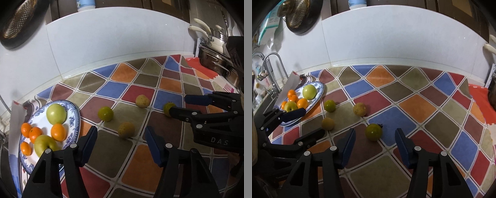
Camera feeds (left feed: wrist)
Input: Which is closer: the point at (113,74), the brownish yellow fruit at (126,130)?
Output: When the point at (113,74) and the brownish yellow fruit at (126,130) are compared by distance to the camera, the closer is the brownish yellow fruit at (126,130).
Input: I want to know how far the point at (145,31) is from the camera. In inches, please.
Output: The depth of the point at (145,31) is 10.1 in.
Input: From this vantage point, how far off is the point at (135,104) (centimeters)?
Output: The point at (135,104) lies at roughly 20.1 cm from the camera.
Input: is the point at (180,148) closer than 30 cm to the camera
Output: Yes
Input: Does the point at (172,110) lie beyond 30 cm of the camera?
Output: No
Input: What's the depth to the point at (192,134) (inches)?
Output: Along the camera's viewing axis, the point at (192,134) is 5.1 in out.
